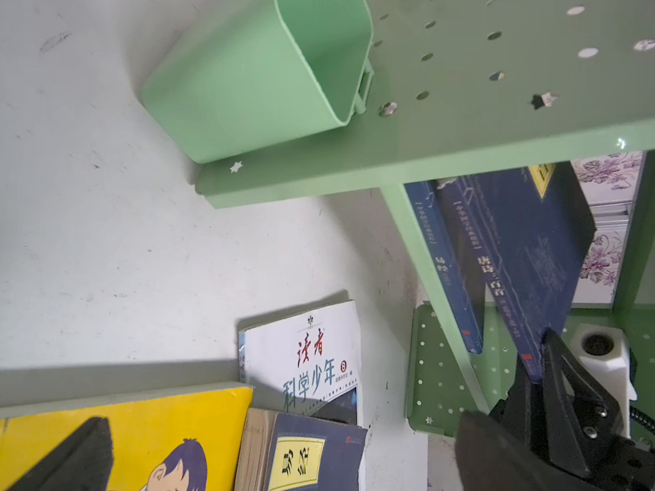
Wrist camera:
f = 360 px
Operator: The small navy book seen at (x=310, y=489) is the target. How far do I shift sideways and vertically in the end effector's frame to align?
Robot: The gripper should go 20 millimeters to the right and 206 millimeters down.
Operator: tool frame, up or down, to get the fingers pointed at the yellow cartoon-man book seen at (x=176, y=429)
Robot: It's down.
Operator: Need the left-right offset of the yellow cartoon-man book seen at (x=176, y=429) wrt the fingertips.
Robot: 56 millimeters to the left, roughly.
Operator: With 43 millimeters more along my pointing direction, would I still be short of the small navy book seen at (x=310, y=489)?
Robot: Yep.
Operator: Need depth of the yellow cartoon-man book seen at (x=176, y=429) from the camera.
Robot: Approximately 183 millimeters.
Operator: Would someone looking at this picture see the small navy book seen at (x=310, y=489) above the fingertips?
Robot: Nope.
